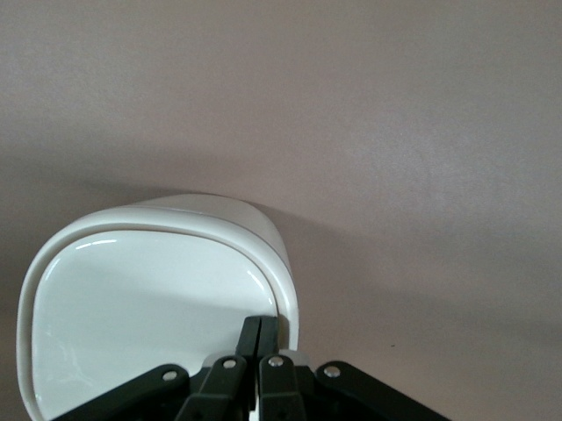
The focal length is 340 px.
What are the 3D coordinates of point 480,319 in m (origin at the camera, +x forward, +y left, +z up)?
(0.297, -0.174, -0.096)

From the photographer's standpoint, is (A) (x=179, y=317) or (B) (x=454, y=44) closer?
(A) (x=179, y=317)

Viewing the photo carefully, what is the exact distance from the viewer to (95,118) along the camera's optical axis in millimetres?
268

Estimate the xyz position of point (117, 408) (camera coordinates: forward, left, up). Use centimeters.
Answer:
(8.7, 4.4, -5.1)

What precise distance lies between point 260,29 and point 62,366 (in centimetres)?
25.1

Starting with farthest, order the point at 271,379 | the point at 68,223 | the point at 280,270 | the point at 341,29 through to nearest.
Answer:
the point at 68,223
the point at 341,29
the point at 280,270
the point at 271,379

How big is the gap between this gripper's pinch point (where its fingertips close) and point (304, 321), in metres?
0.150

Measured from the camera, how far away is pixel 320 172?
0.904ft

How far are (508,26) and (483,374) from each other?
0.296 metres

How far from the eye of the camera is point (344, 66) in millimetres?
262

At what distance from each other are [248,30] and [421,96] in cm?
14.5

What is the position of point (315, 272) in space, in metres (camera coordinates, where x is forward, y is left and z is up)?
(0.289, -0.026, -0.052)

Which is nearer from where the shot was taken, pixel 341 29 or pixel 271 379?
pixel 271 379

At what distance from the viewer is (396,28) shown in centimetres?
25.8

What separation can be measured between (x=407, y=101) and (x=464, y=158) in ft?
0.220

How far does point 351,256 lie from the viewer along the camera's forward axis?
0.942ft

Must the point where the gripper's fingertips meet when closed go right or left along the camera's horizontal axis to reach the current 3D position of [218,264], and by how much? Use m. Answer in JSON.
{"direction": "left", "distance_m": 0.019}

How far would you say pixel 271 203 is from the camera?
28.0cm

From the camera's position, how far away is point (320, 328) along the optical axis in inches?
11.71

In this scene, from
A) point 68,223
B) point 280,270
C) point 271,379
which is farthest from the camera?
point 68,223

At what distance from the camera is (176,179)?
0.276 meters

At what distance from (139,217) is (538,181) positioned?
0.305 m

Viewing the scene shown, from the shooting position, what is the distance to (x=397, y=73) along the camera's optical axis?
263mm

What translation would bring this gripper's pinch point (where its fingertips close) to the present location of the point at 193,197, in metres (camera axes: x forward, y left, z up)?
(0.100, 0.059, 0.063)

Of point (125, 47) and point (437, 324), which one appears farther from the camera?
point (437, 324)

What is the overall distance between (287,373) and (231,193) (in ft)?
0.629

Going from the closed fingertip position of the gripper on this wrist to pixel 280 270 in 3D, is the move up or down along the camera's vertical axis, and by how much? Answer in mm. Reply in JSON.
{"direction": "up", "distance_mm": 27}
